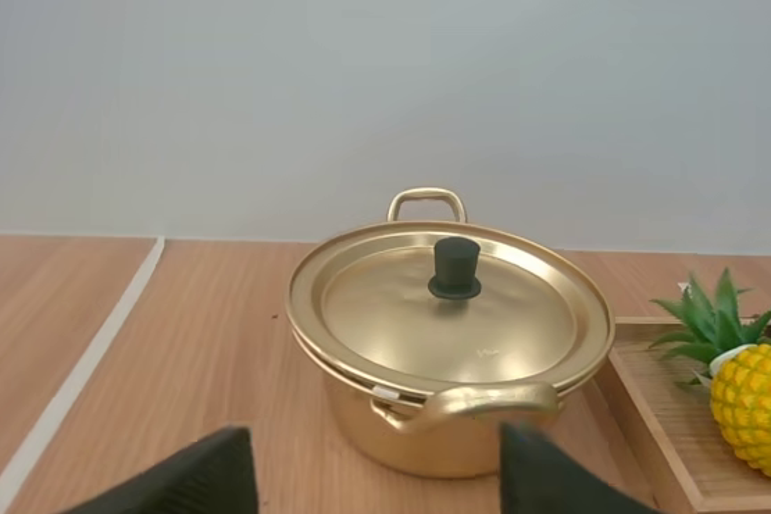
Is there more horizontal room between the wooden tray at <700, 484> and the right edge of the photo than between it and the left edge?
no
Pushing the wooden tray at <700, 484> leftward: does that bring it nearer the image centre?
yes
